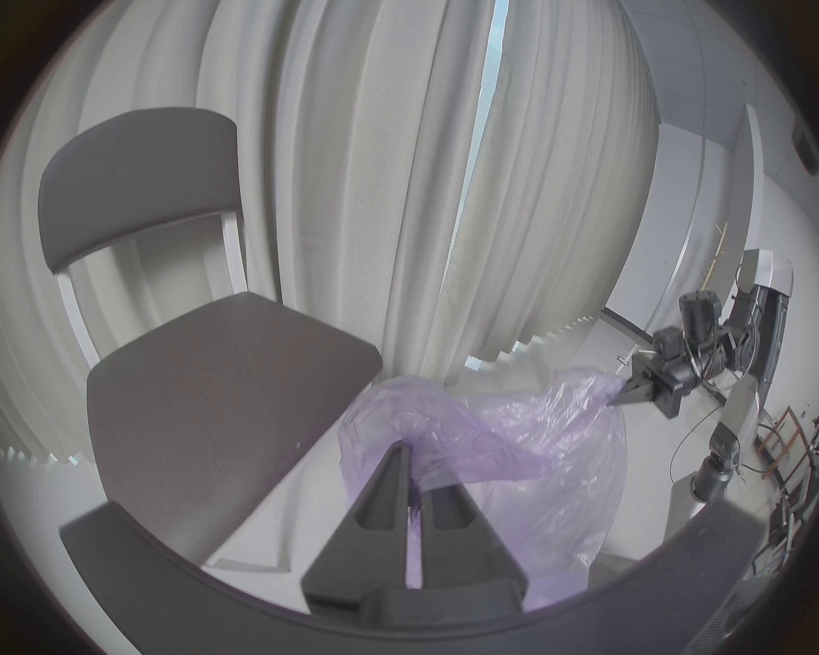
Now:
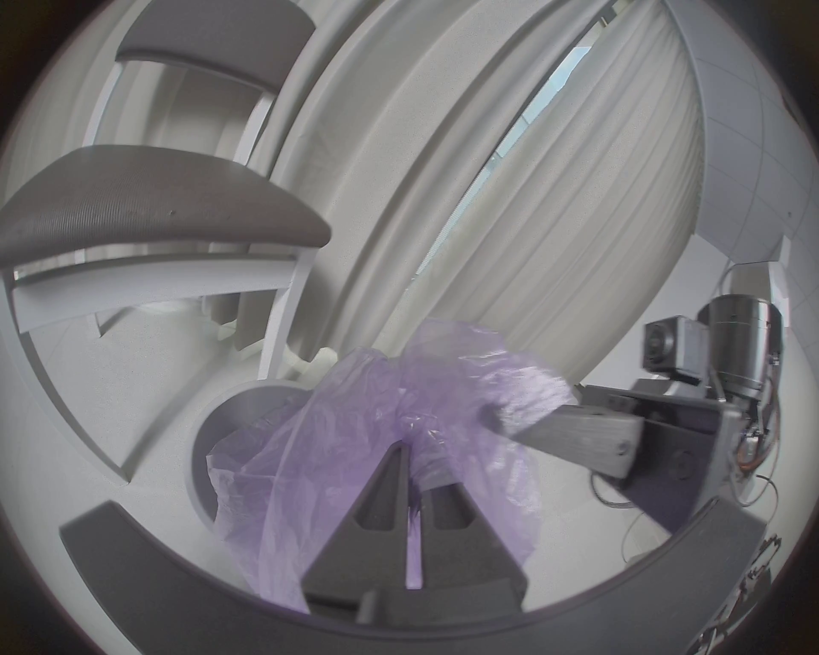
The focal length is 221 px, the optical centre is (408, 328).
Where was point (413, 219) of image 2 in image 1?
[418, 269]
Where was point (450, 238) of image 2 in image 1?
[453, 264]
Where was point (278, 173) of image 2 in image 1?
[290, 298]
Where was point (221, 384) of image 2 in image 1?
[323, 462]
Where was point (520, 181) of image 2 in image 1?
[498, 189]
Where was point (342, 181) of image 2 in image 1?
[342, 263]
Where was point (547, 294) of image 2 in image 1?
[552, 254]
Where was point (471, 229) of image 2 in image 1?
[469, 251]
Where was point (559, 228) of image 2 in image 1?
[542, 195]
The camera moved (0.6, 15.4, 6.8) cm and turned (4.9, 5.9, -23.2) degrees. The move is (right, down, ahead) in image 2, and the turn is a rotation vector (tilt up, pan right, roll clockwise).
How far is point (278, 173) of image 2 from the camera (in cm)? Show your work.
Same point in image 1: (290, 298)
Lens distortion: too large to triangulate
Estimated depth ~ 30.4 cm
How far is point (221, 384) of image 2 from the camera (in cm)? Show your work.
Same point in image 1: (323, 462)
Lens distortion: too large to triangulate
Estimated depth ~ 41.3 cm
